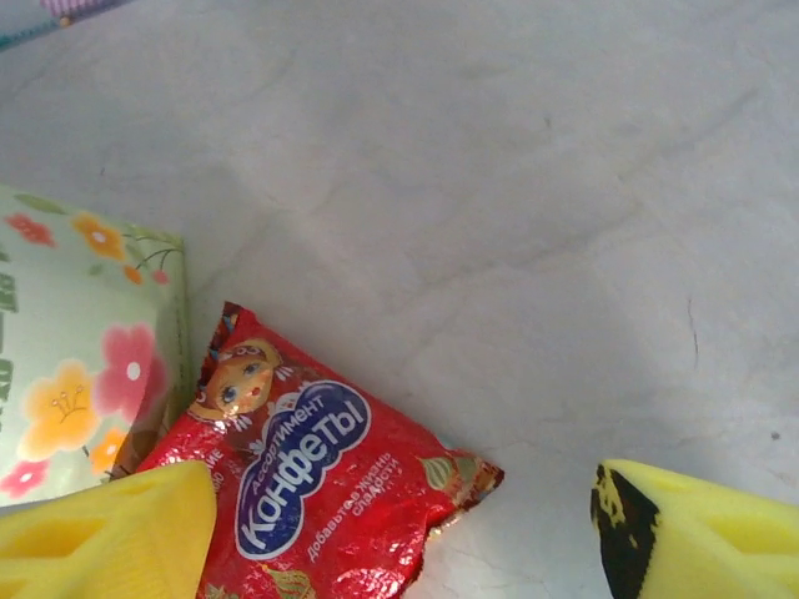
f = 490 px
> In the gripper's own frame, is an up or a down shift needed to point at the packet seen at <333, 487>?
Down.
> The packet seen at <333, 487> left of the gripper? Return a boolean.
True
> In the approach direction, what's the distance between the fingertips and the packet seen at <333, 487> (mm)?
147 millimetres.
